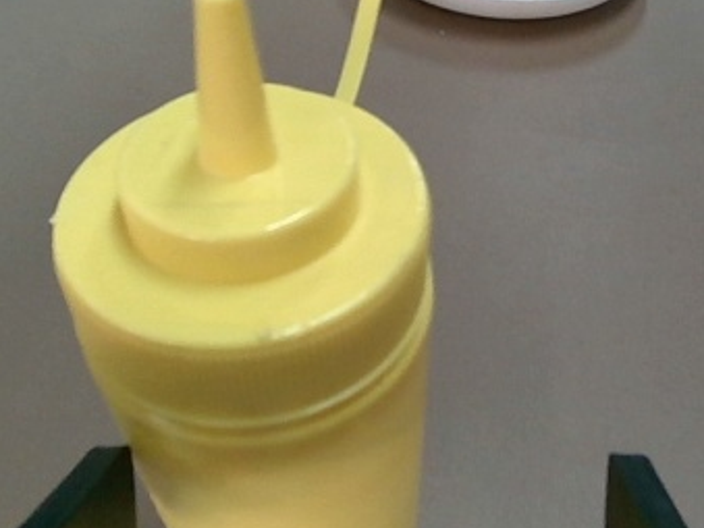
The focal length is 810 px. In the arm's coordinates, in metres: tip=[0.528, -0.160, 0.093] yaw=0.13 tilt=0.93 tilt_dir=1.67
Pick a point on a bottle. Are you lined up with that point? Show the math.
Bottle: pixel (262, 364)
Where the gripper would land, going straight down: (377, 470)
Offset right in the picture ≈ -0.015 m
Offset up in the picture ≈ -0.012 m (measured parallel to the ground, though from here the point appears above the landing spot)
Picture right, in the arm's axes = (cos(yaw), sin(yaw)) = (cos(0.13), sin(0.13)) = (0.992, 0.130)
Picture up, in the arm's axes = (-sin(yaw), cos(yaw)) = (-0.130, 0.992)
Move = offset right × picture right + offset up × picture up = -0.015 × (0.992, 0.130) + (-0.012) × (-0.130, 0.992) = (-0.013, -0.014) m
Target = tip + move = (0.528, -0.160) + (-0.013, -0.014) = (0.515, -0.174) m
Distance to move = √((-0.013)² + (-0.014)²) = 0.019 m
Lined up (within 0.02 m)? 0.019 < 0.02, so yes
